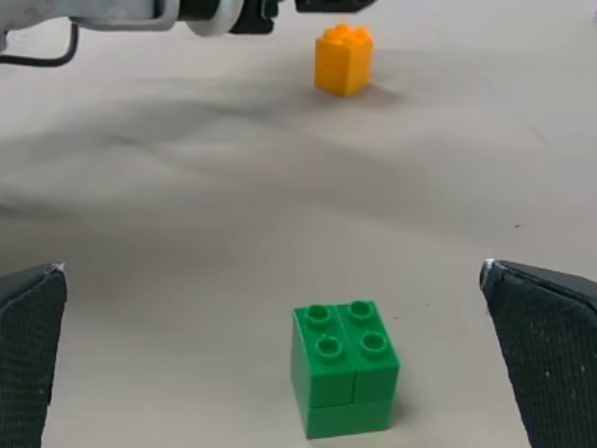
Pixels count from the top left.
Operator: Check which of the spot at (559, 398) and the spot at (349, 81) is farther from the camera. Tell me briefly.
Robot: Probably the spot at (349, 81).
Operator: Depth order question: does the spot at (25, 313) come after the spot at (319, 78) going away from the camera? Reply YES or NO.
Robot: NO.
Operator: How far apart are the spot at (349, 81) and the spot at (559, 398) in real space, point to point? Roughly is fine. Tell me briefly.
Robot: Best guess: 32 centimetres.
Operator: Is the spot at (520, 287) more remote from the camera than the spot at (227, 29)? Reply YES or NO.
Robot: NO.
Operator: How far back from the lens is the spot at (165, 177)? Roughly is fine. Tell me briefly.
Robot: It's roughly 30 centimetres from the lens.
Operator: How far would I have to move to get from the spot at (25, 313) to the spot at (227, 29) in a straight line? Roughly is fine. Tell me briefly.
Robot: Looks like 27 centimetres.
